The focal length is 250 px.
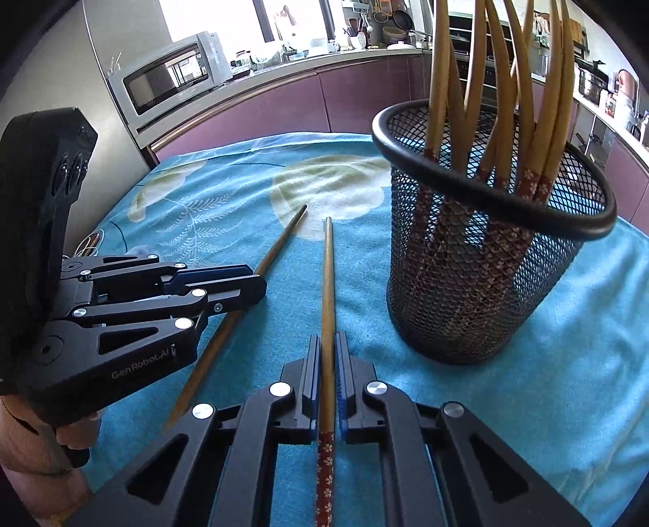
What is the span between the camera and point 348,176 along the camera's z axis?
0.708ft

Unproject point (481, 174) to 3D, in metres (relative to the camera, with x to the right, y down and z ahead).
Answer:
(0.064, -0.044, 0.082)

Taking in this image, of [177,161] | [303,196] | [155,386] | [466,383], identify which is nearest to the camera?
[466,383]

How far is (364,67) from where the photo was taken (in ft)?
3.08

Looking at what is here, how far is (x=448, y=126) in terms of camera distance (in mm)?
81

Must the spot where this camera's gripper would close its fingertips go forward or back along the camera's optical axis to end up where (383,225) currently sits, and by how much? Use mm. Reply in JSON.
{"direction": "forward", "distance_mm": 45}

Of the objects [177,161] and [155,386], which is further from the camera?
[177,161]

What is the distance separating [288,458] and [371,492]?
0.04m

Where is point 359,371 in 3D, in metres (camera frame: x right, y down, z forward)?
(0.013, 0.035, 0.093)

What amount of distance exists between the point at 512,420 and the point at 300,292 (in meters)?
0.14

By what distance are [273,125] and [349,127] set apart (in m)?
0.52

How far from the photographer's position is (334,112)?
948mm

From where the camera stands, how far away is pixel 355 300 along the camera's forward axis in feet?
0.47

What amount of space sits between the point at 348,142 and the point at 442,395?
25.4 centimetres

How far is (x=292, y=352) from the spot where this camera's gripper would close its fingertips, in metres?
0.02

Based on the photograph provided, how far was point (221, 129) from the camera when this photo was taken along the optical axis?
604 millimetres

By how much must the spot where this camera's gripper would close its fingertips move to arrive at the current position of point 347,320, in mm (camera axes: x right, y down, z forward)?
(10, -15, 6)

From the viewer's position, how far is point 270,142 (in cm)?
29.0

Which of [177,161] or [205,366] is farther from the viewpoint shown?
[177,161]

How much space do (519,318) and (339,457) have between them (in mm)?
100

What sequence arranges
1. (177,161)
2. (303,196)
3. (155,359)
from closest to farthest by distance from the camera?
(155,359), (303,196), (177,161)

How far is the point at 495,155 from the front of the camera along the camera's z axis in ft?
0.24

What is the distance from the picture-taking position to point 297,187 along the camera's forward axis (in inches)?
8.72

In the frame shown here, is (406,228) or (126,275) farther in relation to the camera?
(126,275)

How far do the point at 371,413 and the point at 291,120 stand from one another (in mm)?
983

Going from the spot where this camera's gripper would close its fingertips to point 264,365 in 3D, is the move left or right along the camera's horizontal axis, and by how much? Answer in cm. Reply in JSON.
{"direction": "left", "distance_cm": 3.5}

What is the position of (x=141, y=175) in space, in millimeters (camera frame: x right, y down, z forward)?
(-419, -239, 412)
